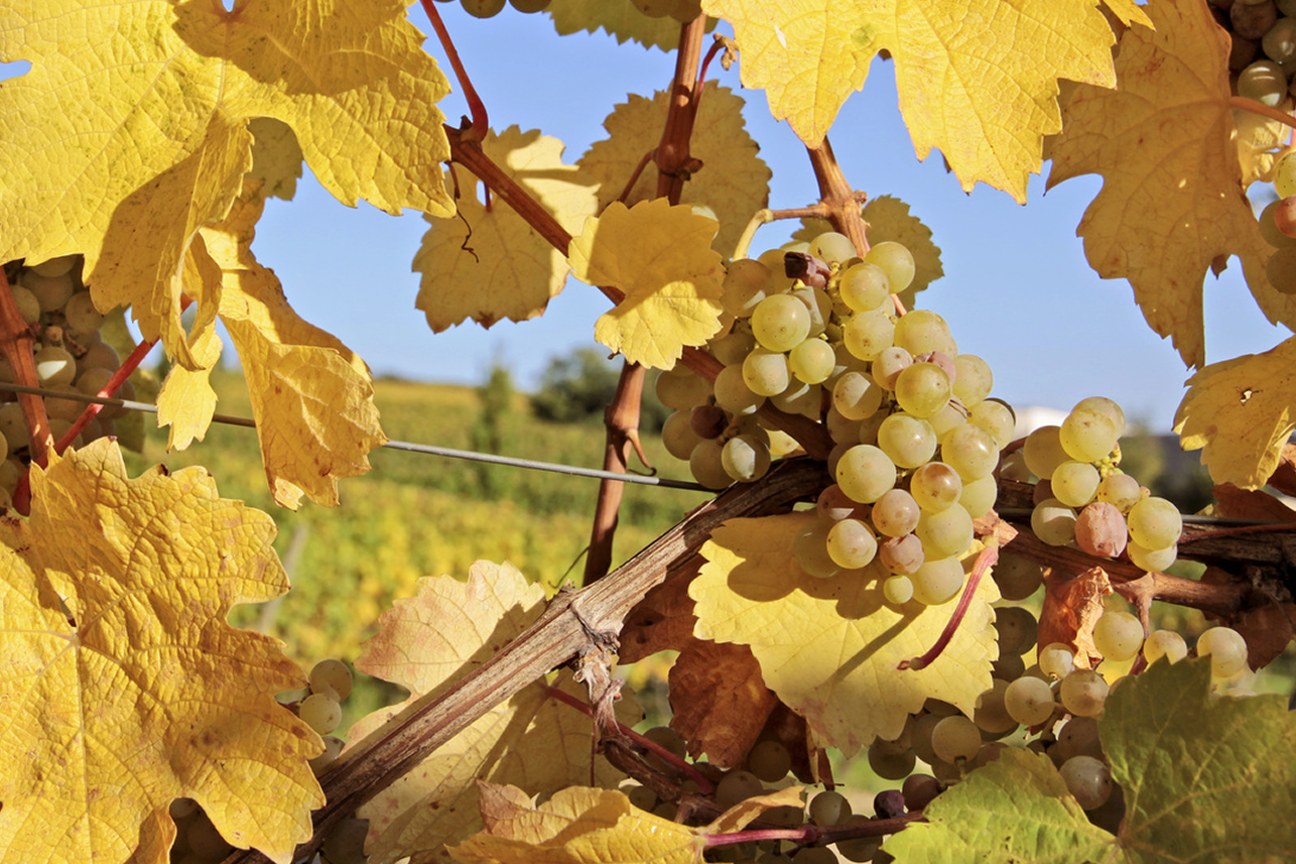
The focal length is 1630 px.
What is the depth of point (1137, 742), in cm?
37.5
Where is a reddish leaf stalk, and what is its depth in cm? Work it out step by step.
Pixel: (646, 744)
Endpoints: (547, 688), (717, 788)
Apparent size = sqrt((717 - 547)**2 + (788 - 688)**2) = 197 px
Real size ~ 5.1 cm
Depth = focal length * real size / apparent size = 1630 * 5.1 / 197 = 42.2 cm
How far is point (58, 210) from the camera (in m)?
0.379
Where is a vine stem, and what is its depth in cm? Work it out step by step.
Pixel: (628, 369)
Endpoints: (596, 579), (700, 14)
Apparent size = sqrt((700 - 596)**2 + (579 - 14)**2) = 574 px
Real size ~ 16.6 cm
Depth = focal length * real size / apparent size = 1630 * 16.6 / 574 = 47.1 cm
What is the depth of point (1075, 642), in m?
0.422
